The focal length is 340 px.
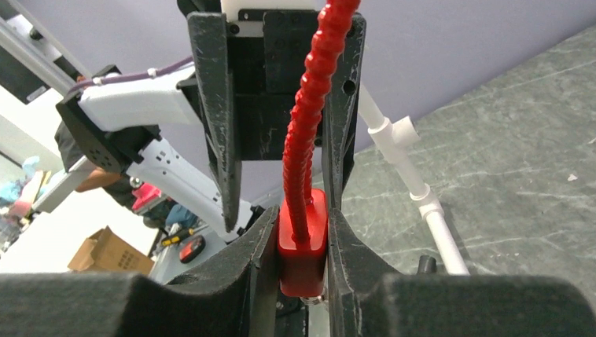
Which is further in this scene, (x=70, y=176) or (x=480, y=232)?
(x=70, y=176)

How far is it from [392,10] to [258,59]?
0.535 meters

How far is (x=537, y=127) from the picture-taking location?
0.529 metres

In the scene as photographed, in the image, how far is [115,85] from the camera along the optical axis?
42.5 centimetres

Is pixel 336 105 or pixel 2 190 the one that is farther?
pixel 2 190

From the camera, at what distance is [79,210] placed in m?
2.832

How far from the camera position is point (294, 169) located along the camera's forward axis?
0.095 meters

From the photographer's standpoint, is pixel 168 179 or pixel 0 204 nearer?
pixel 168 179

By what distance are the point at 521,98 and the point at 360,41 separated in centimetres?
54.6

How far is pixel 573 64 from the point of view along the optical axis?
22.74 inches

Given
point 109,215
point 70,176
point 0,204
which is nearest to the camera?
point 70,176

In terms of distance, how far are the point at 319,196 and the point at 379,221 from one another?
49.4 centimetres

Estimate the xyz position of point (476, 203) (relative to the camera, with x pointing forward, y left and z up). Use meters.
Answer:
(0.501, -0.273, -0.053)

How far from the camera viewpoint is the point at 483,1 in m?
0.629

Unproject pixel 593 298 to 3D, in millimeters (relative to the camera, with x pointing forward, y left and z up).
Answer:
(332, -307, -136)

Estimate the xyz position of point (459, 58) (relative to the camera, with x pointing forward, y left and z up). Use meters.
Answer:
(0.692, -0.338, 0.230)

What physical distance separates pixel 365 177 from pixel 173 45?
496 millimetres

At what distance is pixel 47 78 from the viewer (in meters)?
0.782

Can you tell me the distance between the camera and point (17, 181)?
275.4 centimetres

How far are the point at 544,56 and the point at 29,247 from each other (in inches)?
120.40

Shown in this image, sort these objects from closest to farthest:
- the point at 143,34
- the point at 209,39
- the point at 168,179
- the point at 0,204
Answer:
the point at 209,39
the point at 168,179
the point at 143,34
the point at 0,204

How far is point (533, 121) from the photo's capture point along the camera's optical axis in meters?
0.542

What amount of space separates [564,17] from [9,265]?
3073 millimetres
